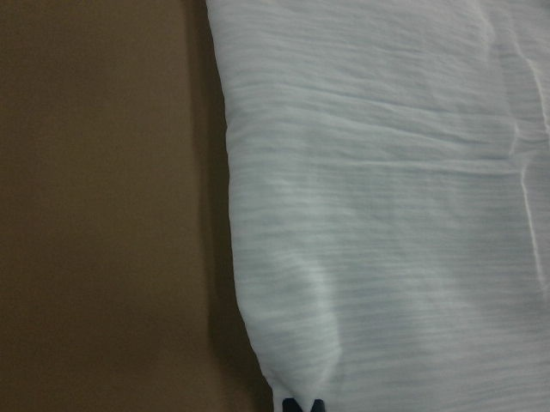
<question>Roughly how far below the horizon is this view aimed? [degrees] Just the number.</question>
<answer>72</answer>
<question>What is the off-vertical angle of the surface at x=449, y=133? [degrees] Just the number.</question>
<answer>90</answer>
